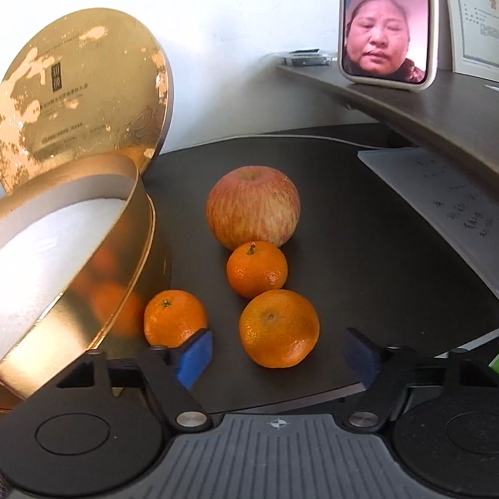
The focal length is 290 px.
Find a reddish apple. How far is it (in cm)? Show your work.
Pixel: (252, 203)
Opposite edges: (206, 210), (299, 203)
Apparent size = √((299 − 206)² + (210 − 203)²) = 93 px
True size ≈ 7.6 cm
Distance = focal length × true size / apparent size = 290 × 7.6 / 93 = 23.7 cm
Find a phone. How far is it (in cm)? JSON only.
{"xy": [389, 25], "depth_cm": 16.4}
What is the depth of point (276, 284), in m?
0.207
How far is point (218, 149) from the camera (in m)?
0.463
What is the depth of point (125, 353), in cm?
17.2
